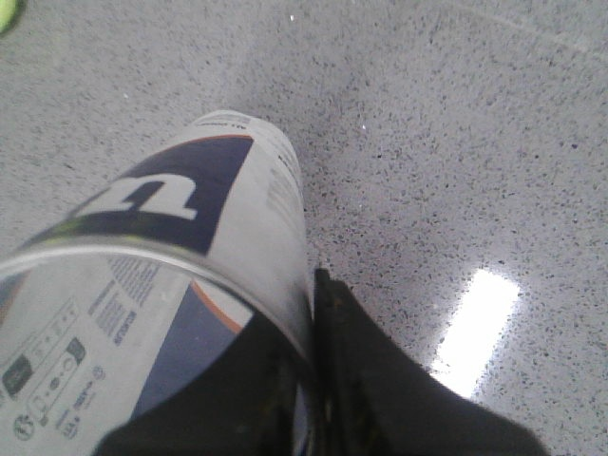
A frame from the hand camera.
**Question:** the spot at pixel (286,78) vs the spot at pixel (522,241), which is further away
**Answer:** The spot at pixel (286,78).

**Question:** Range to the spot at pixel (391,314) (centimeters)? A rough figure will do.
**Answer:** ~29 cm.

**Question:** The spot at pixel (81,111) is it farther from camera than the spot at pixel (531,218)?
**Answer:** Yes.

**Question:** What is the distance between the camera and the spot at pixel (340,73) (centimeters)? A rough figure will do.
**Answer:** ~32 cm.

**Question:** Is the separation between the spot at pixel (460,275) and the camera under 57 cm?
**Answer:** Yes.

**Question:** What distance is there between the spot at pixel (286,78) and the spot at pixel (522,241) (centimeters)? A rough figure will do.
**Answer:** ~19 cm.

**Question:** Please determine how far apart the spot at pixel (460,275) and the spot at pixel (81,111) are. (in centimeters) A rough figure will do.
**Answer:** ~29 cm.

